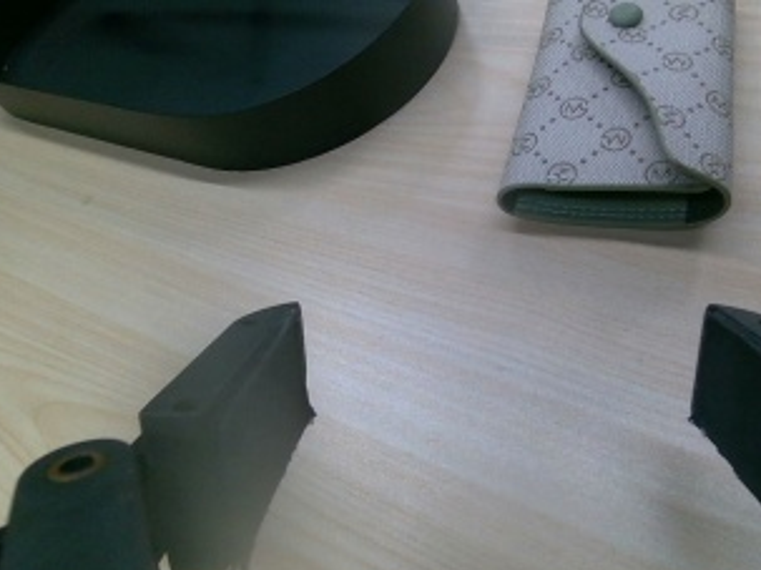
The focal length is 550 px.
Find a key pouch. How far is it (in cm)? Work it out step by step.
Position in the image: (624, 106)
Edges: (521, 114), (732, 114)
Size in the image = 732 − 521 = 211 px
True size ≈ 6.0 cm
Depth = focal length × true size ÷ size in the image = 550 × 6.0 ÷ 211 = 15.6 cm
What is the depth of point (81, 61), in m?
0.300
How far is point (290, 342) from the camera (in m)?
0.089
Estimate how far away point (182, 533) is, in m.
0.068
